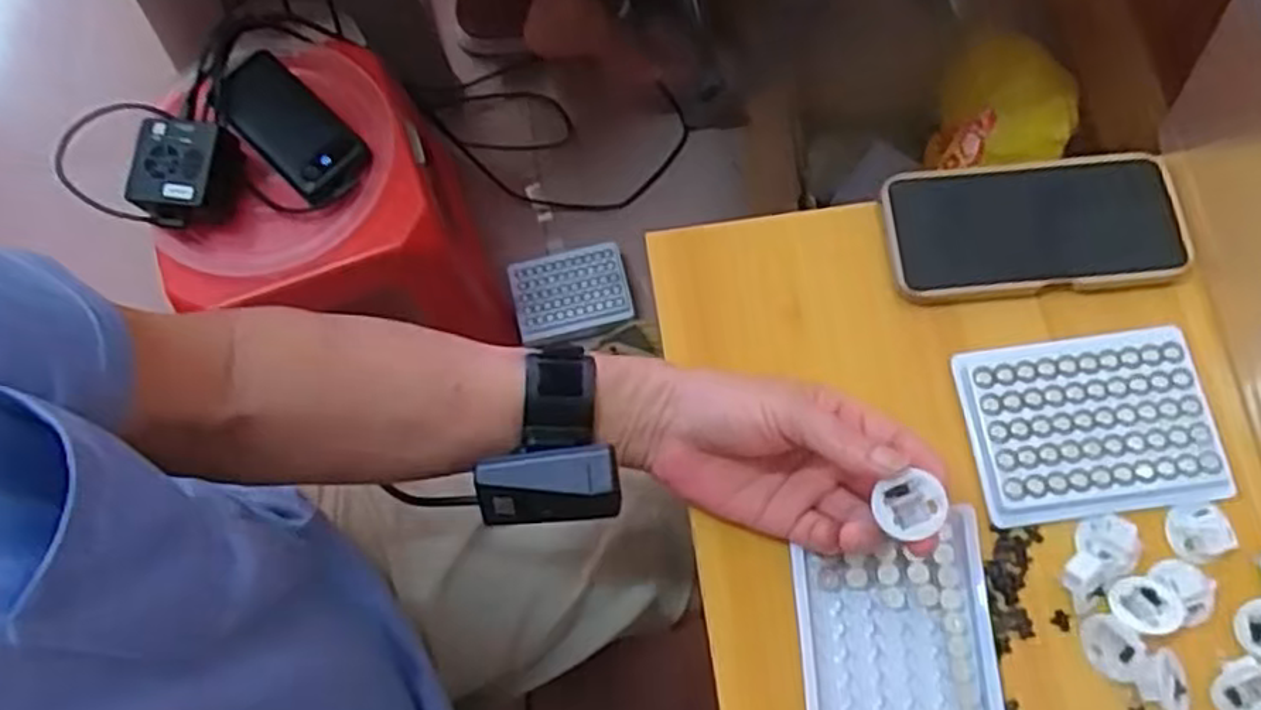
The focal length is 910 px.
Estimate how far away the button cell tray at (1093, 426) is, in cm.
49.8
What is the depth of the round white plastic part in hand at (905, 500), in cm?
42.2
